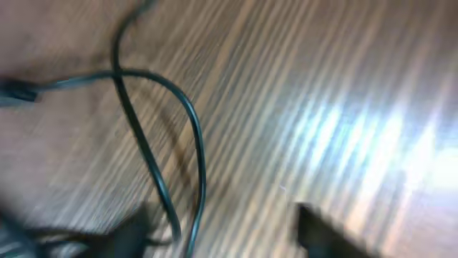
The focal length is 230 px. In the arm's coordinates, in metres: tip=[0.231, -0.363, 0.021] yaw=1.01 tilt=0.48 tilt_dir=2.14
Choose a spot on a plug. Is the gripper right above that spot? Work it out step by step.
Plug: at (18, 90)
Where the gripper would land: (215, 194)
Offset right in the picture ≈ -0.091 m
Offset up in the picture ≈ 0.053 m
Picture right, in the arm's axes = (cos(yaw), sin(yaw)) = (cos(1.01), sin(1.01)) = (0.532, 0.847)
Picture up, in the arm's axes = (-sin(yaw), cos(yaw)) = (-0.847, 0.532)
Move = offset right * picture right + offset up * picture up = -0.091 * (0.532, 0.847) + 0.053 * (-0.847, 0.532) = (-0.093, -0.049) m
New position = tip + move = (0.231, -0.363) + (-0.093, -0.049) = (0.138, -0.412) m
Distance to move = sqrt((-0.093)^2 + (-0.049)^2) = 0.105 m
Lined up (within 0.02 m)? 0.105 >= 0.02, so no
